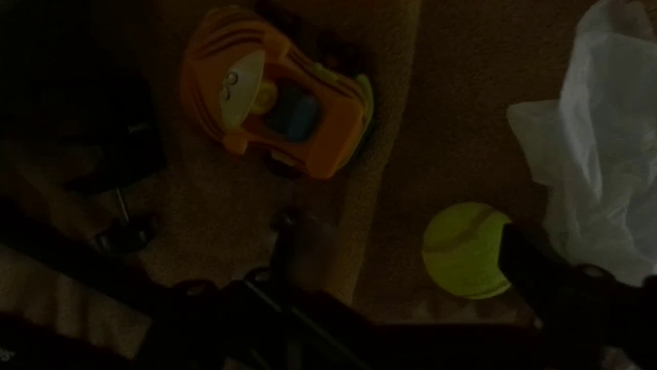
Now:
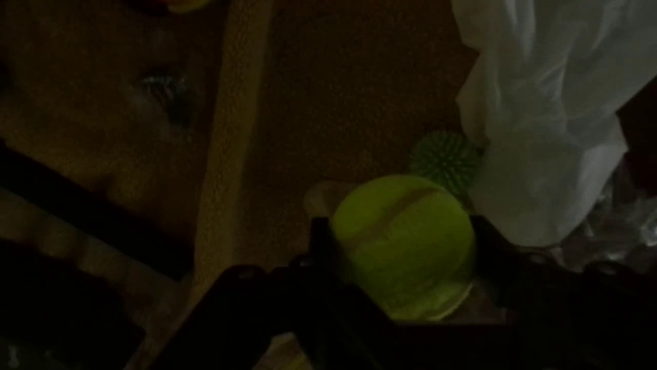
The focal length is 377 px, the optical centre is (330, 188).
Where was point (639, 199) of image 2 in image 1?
out of view
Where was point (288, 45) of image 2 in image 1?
[394, 188]
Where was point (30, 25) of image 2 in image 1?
[184, 186]
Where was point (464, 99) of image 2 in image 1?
[545, 226]
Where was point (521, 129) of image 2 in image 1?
[598, 248]
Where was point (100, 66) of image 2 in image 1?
[238, 212]
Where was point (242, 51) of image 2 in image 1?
[365, 200]
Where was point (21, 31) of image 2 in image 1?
[176, 190]
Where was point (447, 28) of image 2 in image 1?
[520, 170]
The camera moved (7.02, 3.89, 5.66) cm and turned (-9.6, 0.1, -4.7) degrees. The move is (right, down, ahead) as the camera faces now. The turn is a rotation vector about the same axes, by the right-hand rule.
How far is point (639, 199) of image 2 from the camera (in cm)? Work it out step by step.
Same point in image 1: out of view, so can't triangulate
Depth by eye ≈ 20.0 cm
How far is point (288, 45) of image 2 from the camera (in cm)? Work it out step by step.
Same point in image 1: (394, 188)
Lens distortion: small
Without the rotation = (394, 188) rotated by (9.6, -0.1, 4.7) degrees = (397, 130)
Parallax in x = 397 - 288 = 109 px
Pixels from centre = 397 - 330 = 67 px
Depth = (focal length × move right - pixels from centre × move ahead) / parallax = (377 × 7.02 - 67 × 5.66) / 109 = (2646.54 - 379.22) / 109 = 2267.32 / 109 = 20.8 cm
